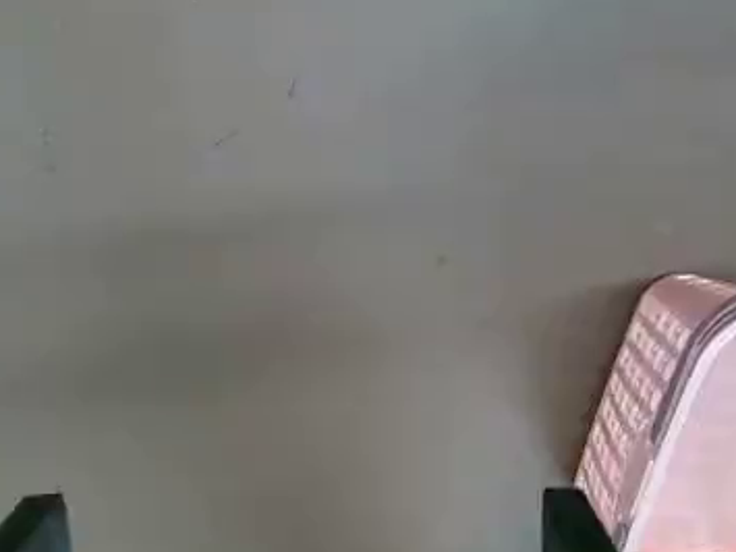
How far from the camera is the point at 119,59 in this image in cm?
60.0

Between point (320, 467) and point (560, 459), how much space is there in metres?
0.199

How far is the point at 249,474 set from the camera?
68.1 centimetres

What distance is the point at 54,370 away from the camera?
25.94 inches

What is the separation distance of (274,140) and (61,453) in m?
0.318

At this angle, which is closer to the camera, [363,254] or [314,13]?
[314,13]

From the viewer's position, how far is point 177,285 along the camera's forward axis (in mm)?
642

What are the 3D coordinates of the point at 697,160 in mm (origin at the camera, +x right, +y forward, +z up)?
(256, 621, 90)

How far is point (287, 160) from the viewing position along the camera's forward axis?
619 mm

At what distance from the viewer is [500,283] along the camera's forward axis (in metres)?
0.643

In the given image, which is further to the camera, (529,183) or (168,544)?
(168,544)

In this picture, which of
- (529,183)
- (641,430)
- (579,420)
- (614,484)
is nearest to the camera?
(641,430)

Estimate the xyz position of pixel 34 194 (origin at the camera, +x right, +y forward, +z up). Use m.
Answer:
(-0.263, 0.624, 0.065)

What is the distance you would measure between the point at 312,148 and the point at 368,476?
27.6cm

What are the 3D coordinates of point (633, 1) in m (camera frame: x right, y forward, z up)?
(0.200, 0.591, 0.207)

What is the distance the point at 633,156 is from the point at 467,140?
13.0cm

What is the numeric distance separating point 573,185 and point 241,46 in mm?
278

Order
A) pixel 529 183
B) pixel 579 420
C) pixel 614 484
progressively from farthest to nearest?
pixel 579 420
pixel 529 183
pixel 614 484

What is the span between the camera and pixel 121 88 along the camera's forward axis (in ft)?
1.985

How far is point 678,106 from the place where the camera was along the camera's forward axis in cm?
61.1

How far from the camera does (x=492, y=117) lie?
61.2 centimetres

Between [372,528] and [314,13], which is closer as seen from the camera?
[314,13]

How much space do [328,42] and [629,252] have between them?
11.30 inches
